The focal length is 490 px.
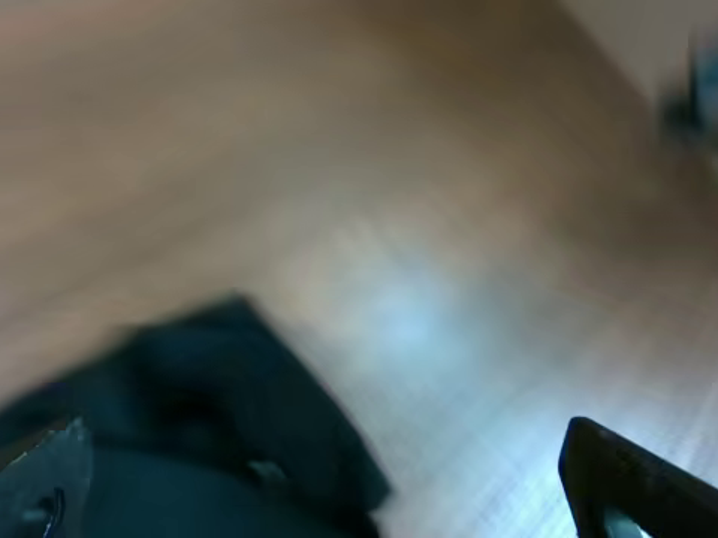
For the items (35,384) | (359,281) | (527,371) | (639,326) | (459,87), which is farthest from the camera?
(459,87)

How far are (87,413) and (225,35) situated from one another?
0.32m

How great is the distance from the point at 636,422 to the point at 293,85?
1.336 ft

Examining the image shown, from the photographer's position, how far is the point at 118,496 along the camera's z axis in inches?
9.98

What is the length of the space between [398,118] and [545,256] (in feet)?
0.60

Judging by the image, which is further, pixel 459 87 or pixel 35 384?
pixel 459 87

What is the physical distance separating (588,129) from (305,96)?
1.094ft

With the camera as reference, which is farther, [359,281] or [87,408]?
[359,281]

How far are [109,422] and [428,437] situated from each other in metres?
0.21

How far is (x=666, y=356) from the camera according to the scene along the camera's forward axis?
0.46 m

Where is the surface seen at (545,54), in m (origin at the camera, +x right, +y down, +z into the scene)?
(0.219, -0.254, 0.584)

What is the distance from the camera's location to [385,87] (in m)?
0.46

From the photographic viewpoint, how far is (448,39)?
0.52 m

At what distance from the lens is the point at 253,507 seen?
0.28 metres

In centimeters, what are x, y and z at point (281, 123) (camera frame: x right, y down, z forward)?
(-6.4, -12.0, 39.6)

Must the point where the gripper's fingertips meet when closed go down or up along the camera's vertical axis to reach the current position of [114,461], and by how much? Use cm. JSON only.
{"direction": "down", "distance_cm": 7.2}

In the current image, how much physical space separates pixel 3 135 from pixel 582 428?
1.210ft

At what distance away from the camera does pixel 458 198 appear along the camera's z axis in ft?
1.44

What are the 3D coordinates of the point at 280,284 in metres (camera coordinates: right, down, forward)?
(-0.056, 0.011, 0.341)

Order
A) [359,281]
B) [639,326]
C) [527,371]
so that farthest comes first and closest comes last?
1. [639,326]
2. [527,371]
3. [359,281]

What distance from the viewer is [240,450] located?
28.7 centimetres

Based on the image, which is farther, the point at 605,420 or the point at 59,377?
the point at 605,420

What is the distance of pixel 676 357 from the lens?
0.47 meters

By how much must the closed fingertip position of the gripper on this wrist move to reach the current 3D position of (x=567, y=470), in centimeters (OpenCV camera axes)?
(4.7, 0.5, 0.1)

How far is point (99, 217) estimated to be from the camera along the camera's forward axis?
0.31 m

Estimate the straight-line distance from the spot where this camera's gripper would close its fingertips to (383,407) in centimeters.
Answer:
25.0

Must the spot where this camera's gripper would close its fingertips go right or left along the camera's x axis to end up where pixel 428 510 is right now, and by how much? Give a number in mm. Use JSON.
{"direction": "right", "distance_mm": 52}
